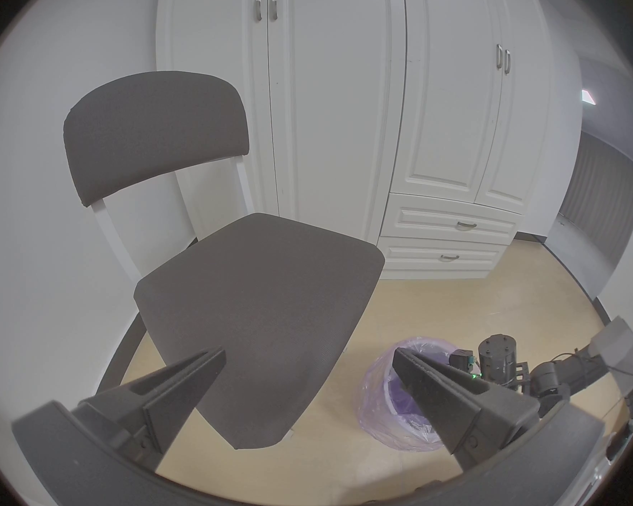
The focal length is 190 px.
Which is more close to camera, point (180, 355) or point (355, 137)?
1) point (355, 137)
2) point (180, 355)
2
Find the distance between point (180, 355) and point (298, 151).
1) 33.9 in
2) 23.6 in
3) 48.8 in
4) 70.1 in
2
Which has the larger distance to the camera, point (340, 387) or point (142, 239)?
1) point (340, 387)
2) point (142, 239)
2
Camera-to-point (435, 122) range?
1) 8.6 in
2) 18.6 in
2
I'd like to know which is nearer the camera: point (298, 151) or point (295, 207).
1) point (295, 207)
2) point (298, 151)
2
